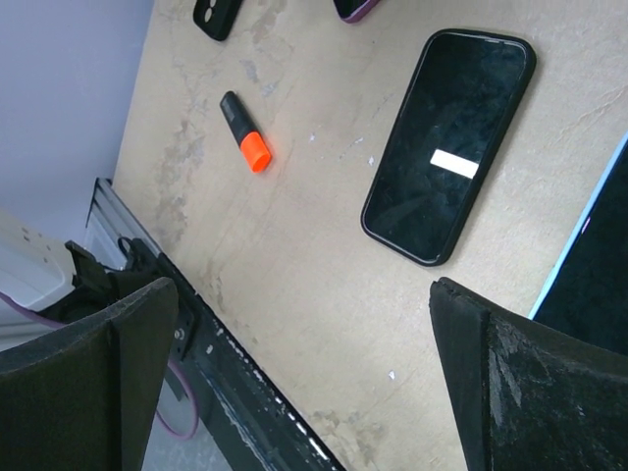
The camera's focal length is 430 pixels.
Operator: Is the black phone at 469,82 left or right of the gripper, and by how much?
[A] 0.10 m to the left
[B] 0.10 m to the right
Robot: [B] 0.10 m to the right
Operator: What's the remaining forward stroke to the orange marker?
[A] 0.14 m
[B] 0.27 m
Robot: [B] 0.27 m
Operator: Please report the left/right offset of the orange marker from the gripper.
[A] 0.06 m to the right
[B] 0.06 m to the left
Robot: [B] 0.06 m to the left
